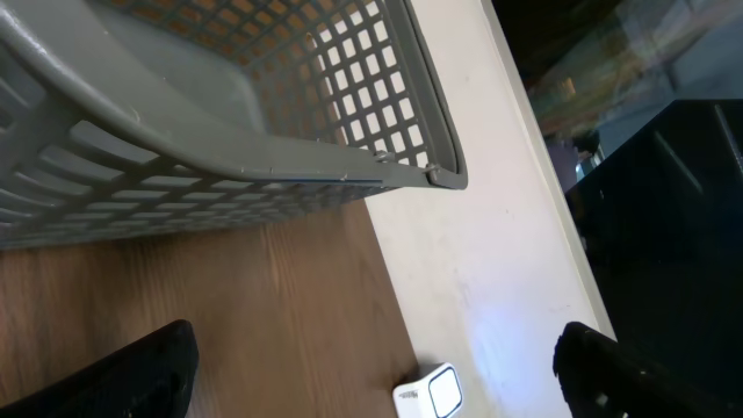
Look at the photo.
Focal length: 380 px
The forward distance from the fingertips along the tool axis to the grey lattice basket @ (232, 151) is 31 millimetres.
I need to move sideways to line up with the grey lattice basket @ (232, 151), and the move is 39 millimetres to the left.
Aligning the fingers with the grey lattice basket @ (232, 151), as seen in the wrist camera, takes a vertical move of 40 millimetres up.
